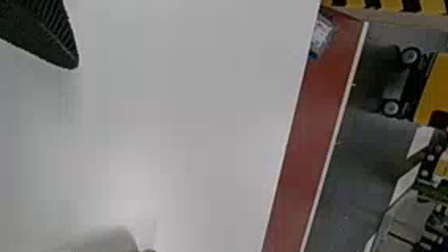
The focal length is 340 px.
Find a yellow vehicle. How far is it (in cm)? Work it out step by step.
Position in the image: (434, 87)
Endpoints: (423, 124), (443, 52)
Size in pixels = sqrt((443 - 423)**2 + (124 - 52)**2) = 75 px
Actual size ~ 71.0 cm
Distance = focal length * actual size / size in pixels = 340 * 71.0 / 75 = 321.9 cm
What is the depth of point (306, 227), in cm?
323.5
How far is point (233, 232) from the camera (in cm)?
47.1
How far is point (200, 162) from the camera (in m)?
0.36
